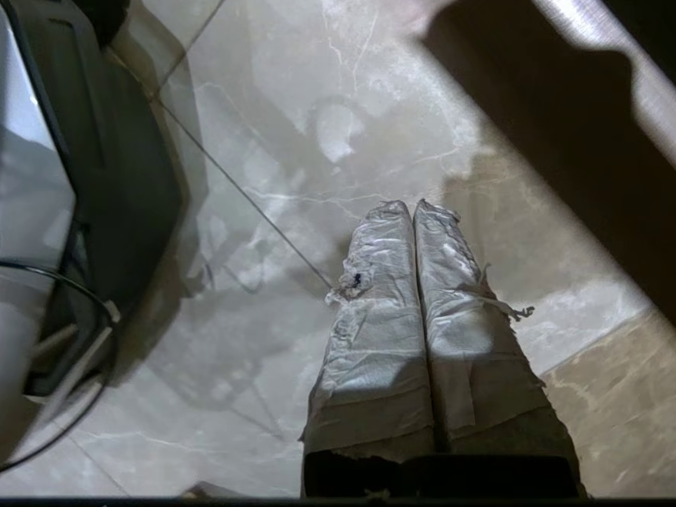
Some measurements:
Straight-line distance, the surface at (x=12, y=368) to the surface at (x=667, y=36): 68 centimeters.
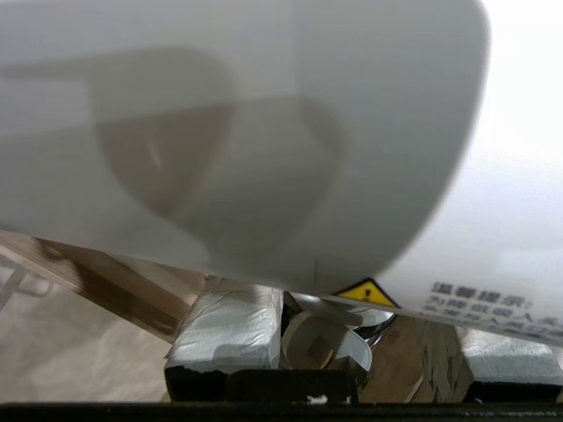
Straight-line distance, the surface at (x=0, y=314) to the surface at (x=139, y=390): 27 centimeters.
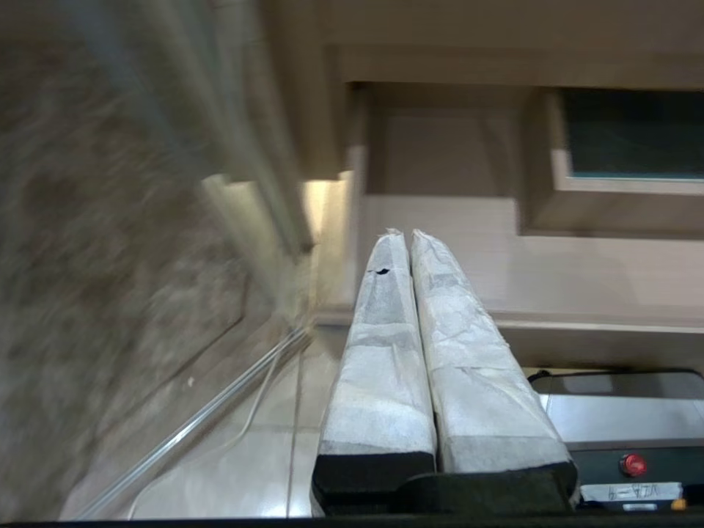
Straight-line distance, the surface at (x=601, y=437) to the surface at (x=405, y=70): 48 centimeters.
